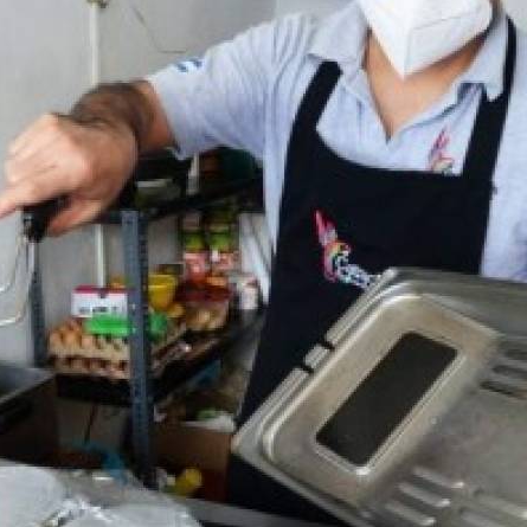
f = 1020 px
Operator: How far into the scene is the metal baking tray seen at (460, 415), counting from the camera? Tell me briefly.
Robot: 83.0 cm, roughly.
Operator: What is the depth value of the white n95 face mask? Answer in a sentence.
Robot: I'd estimate 113.9 cm.
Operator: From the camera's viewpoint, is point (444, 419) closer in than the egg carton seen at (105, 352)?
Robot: Yes
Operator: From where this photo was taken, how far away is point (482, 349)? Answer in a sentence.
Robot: I'd estimate 87.8 cm.
